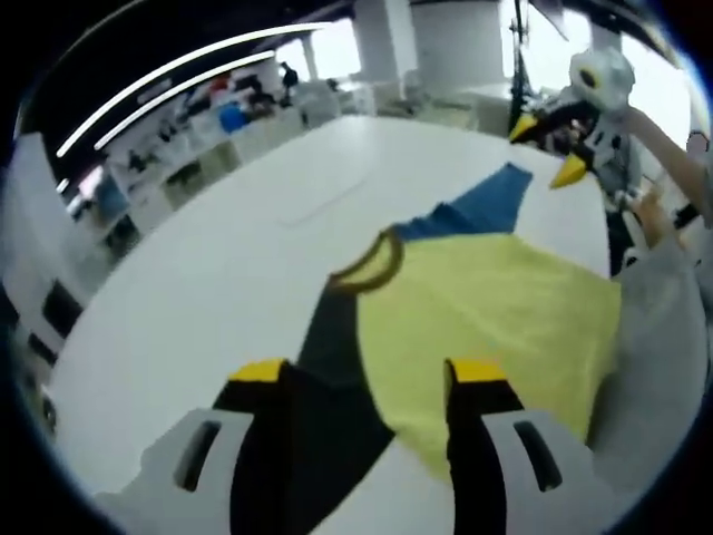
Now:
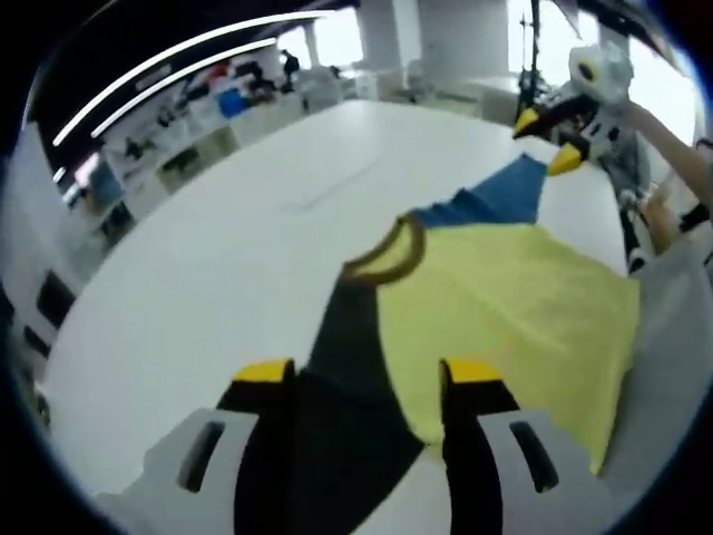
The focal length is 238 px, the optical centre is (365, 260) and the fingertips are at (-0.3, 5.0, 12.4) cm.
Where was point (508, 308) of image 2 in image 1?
[482, 314]
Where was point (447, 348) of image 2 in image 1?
[422, 351]
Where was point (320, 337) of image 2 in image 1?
[308, 340]
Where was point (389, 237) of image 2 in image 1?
[370, 251]
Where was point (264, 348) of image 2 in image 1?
[259, 350]
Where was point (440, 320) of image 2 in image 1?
[413, 325]
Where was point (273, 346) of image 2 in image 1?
[267, 348]
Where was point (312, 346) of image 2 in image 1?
[300, 347]
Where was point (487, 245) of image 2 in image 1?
[462, 255]
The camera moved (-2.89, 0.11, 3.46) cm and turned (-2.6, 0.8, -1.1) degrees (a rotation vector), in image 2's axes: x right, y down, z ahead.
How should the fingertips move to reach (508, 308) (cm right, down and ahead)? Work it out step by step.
In image 1: (482, 314)
Lens distortion: too large to triangulate
Depth by eye ≈ 23.5 cm
Right of the camera ≈ 16.6 cm
Down from the camera ≈ 5.5 cm
Offset = (right, down, depth) - fingertips = (16.6, 5.5, 23.5) - (-0.3, 5.0, 12.4) = (16.9, 0.5, 11.1) cm
Between the fingers? no
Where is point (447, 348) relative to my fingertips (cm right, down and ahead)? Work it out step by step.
In image 1: (422, 351)
Lens distortion: too large to triangulate
Depth by eye ≈ 21.9 cm
Right of the camera ≈ 8.3 cm
Down from the camera ≈ 8.9 cm
Offset = (right, down, depth) - fingertips = (8.3, 8.9, 21.9) - (-0.3, 5.0, 12.4) = (8.6, 3.9, 9.5) cm
Between the fingers? no
